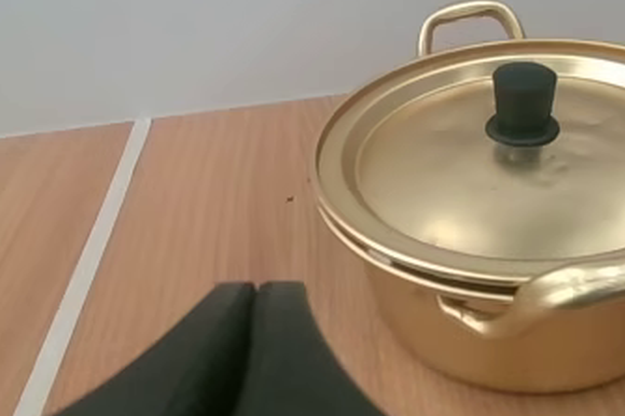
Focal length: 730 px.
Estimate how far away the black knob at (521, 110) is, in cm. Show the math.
True size ~ 3.3 cm
Edges: (521, 62), (521, 146)
Size in pixels = 146 - 62 = 84 px
Distance from the camera = focal length * true size / size in pixels = 730 * 3.3 / 84 = 28.7 cm
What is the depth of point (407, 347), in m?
0.29
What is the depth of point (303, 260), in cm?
35.6
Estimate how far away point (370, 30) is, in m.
0.47
